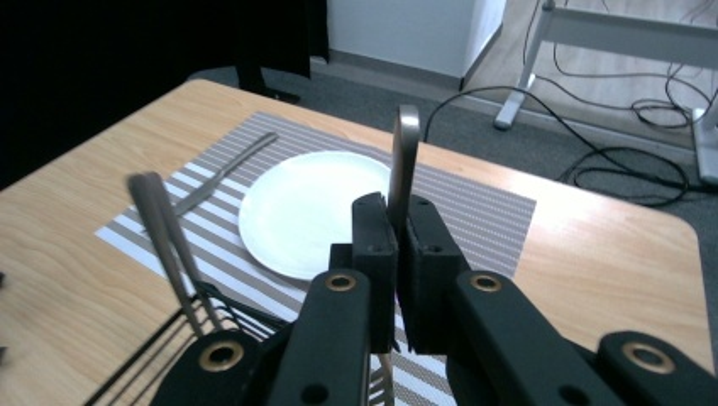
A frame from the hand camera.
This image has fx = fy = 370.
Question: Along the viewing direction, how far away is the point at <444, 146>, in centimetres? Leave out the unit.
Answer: 151.8

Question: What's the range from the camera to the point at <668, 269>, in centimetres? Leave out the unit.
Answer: 37.9

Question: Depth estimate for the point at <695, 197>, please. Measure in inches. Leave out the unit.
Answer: 50.8

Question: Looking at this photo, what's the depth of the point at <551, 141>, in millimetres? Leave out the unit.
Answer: 1519

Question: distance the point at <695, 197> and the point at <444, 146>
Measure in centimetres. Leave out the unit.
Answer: 89.0

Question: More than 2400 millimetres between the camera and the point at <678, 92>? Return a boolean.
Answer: false

